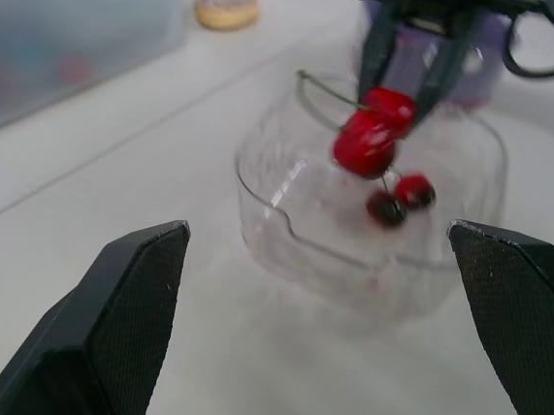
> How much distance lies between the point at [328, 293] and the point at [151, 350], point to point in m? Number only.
0.185
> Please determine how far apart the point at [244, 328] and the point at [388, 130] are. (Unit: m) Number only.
0.140
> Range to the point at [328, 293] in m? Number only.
0.249
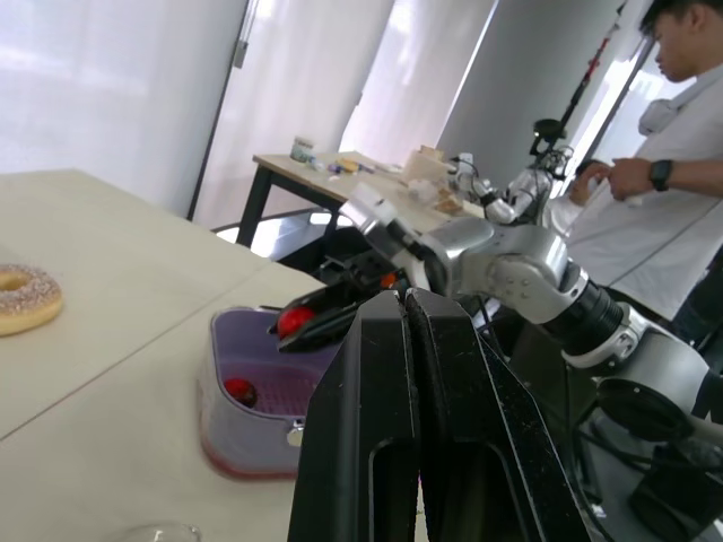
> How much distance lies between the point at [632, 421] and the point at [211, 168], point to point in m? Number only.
1.267
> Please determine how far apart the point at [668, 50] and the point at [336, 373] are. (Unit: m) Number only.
1.227
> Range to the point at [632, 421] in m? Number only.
0.334
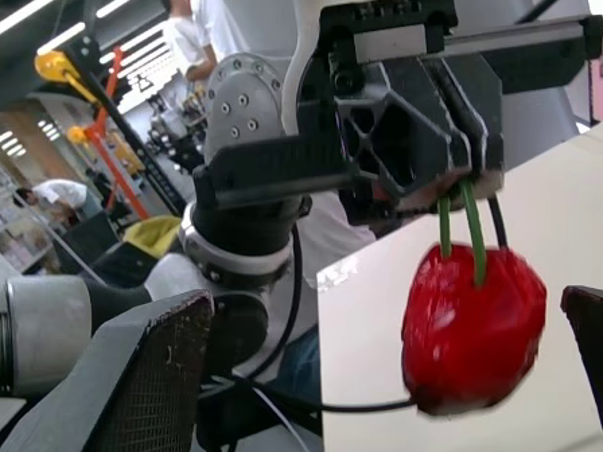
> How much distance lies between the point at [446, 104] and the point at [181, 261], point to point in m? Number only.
0.256
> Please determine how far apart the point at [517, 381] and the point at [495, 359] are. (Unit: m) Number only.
0.007
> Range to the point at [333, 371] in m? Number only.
0.509
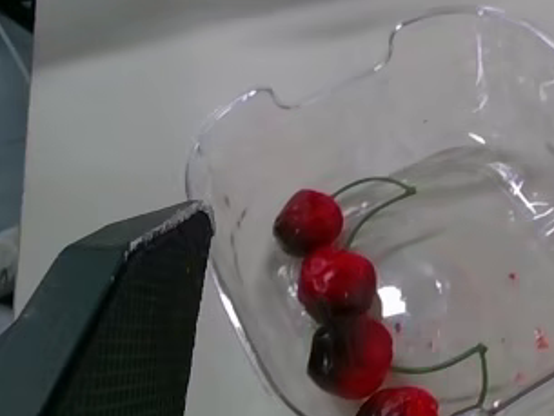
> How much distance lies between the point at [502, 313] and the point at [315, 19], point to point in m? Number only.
0.211
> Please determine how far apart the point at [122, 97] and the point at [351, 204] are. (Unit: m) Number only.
0.154
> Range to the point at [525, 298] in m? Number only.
0.282
